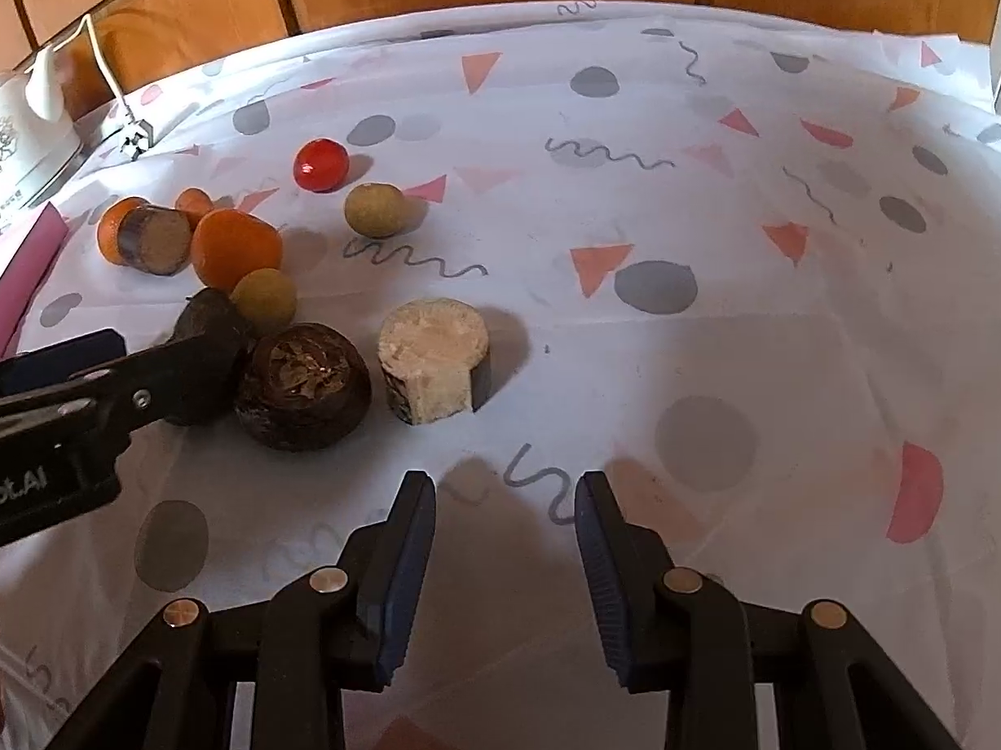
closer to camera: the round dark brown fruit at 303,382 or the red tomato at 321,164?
The round dark brown fruit.
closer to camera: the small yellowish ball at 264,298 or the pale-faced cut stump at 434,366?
The pale-faced cut stump.
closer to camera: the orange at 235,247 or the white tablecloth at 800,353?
The white tablecloth.
